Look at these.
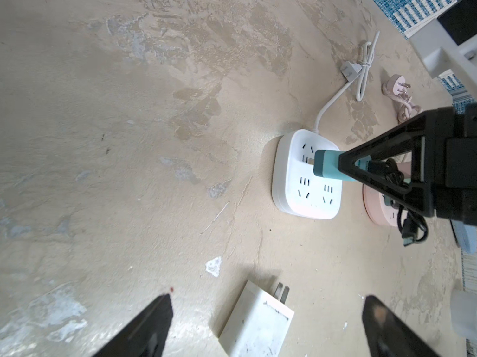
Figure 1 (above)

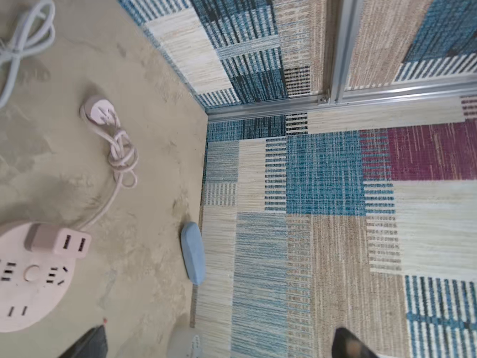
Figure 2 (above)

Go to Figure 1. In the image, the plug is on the right.
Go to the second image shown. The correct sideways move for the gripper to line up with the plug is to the left.
